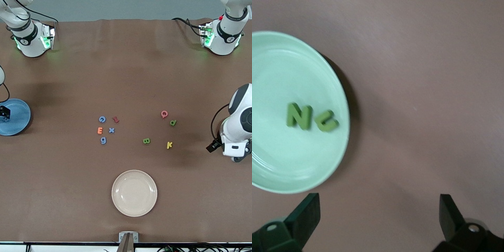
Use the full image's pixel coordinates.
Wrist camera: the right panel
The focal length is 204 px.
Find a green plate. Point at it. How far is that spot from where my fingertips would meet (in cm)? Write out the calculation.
Where the fingertips would meet: pixel (379, 205), depth ~ 16.4 cm
Green plate: pixel (264, 73), depth ~ 26.2 cm
Ahead = object depth - fingertip depth = 26.2 - 16.4 = 9.8 cm
Right of the fingertips ~ -15.5 cm
Down from the fingertips ~ -13.4 cm
Straight-line distance = sqrt(ahead**2 + right**2 + down**2) = sqrt(9.8**2 + (-15.5)**2 + (-13.4)**2) = 22.7 cm
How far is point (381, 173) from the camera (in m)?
0.265
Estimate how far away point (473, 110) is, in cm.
23.3
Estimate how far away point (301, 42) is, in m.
0.224
